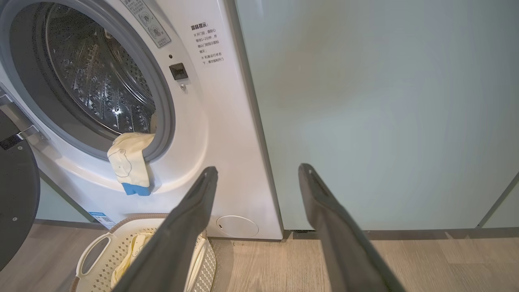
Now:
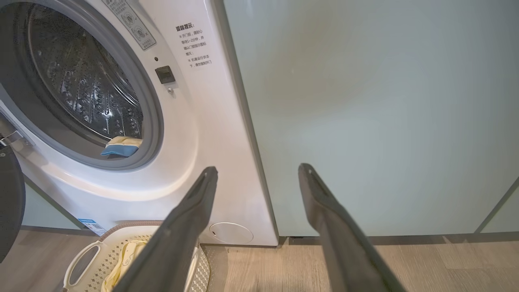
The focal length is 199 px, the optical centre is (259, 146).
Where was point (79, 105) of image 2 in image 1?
[91, 102]
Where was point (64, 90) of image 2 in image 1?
[76, 87]
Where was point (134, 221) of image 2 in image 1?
[143, 214]
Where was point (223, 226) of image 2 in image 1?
[229, 219]
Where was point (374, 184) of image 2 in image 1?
[377, 178]
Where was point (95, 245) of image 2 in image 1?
[106, 237]
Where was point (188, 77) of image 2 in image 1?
[200, 73]
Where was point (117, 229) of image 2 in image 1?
[127, 222]
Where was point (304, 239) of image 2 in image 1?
[308, 233]
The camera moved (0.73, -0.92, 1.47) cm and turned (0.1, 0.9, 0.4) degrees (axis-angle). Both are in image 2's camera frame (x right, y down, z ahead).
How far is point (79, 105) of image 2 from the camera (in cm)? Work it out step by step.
In image 1: (91, 102)
Lens distortion: too large to triangulate
Depth by eye ≈ 43.2 cm
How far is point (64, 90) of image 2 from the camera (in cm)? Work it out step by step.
In image 1: (76, 87)
Lens distortion: too large to triangulate
Depth by eye ≈ 41.2 cm
